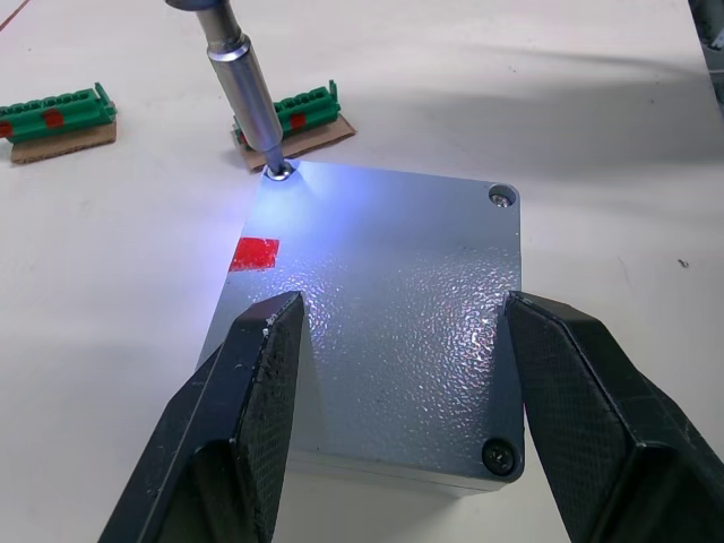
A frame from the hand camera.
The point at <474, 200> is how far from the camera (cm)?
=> The depth is 11.9 cm.
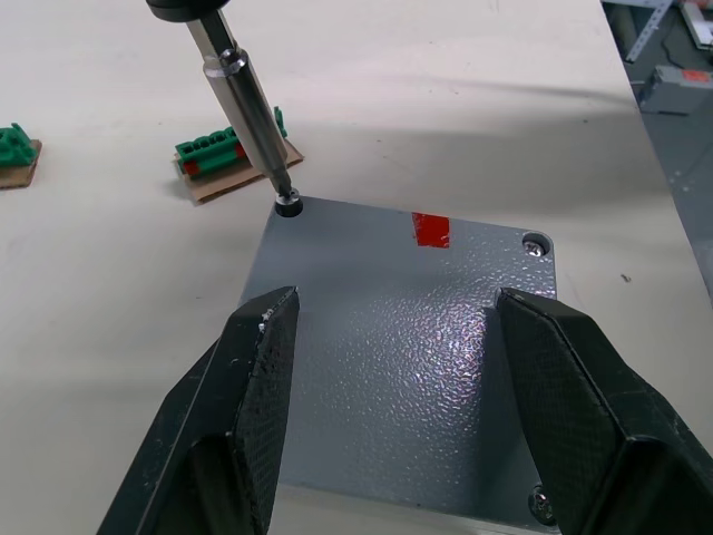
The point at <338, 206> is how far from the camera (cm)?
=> The depth is 11.8 cm.
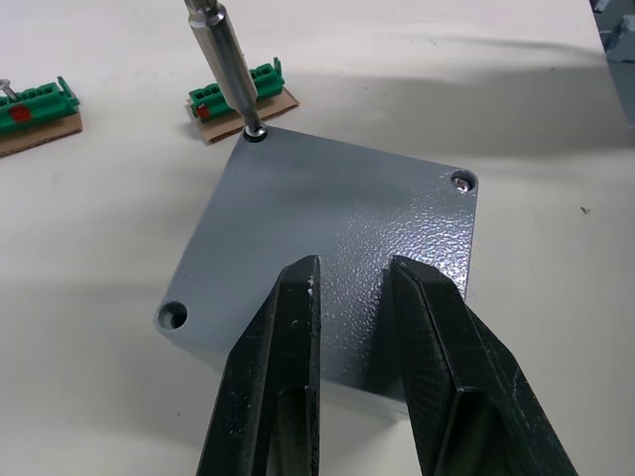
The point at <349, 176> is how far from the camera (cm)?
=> The depth is 12.0 cm.
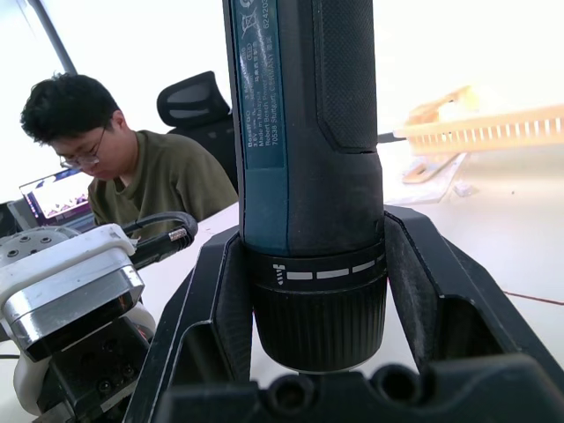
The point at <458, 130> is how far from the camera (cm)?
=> The depth is 42.6 cm.
